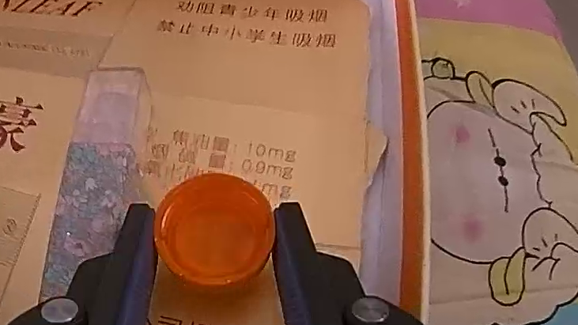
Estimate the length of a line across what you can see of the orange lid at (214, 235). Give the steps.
True span ~ 3.0 cm
Endpoints: (214, 171), (214, 289)
Span in pixels = 289 - 171 = 118 px
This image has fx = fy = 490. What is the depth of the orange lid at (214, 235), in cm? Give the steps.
Distance from the camera = focal length * true span / span in pixels = 490 * 3.0 / 118 = 12.5 cm
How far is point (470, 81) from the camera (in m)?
0.177
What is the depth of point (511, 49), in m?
0.187
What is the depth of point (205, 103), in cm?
17.2
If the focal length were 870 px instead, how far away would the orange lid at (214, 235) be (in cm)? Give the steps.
Distance from the camera = focal length * true span / span in pixels = 870 * 3.0 / 118 = 22.1 cm
